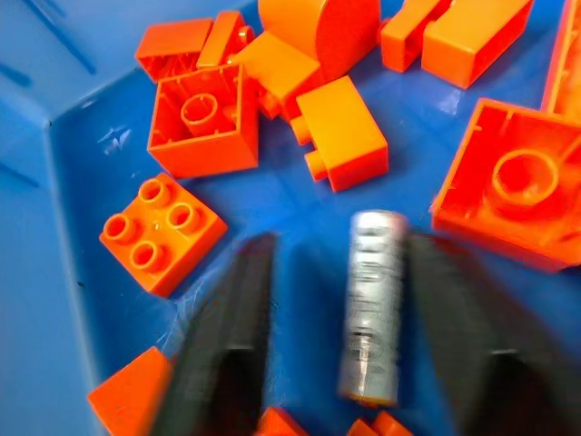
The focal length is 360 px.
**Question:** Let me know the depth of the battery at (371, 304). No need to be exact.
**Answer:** Approximately 0.09m.

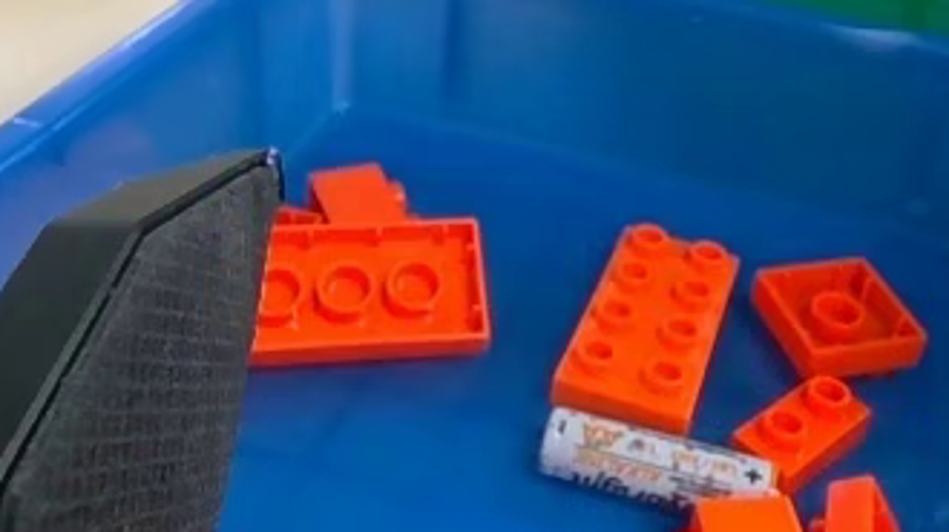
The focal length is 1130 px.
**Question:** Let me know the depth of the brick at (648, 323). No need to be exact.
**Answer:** Approximately 0.26m.

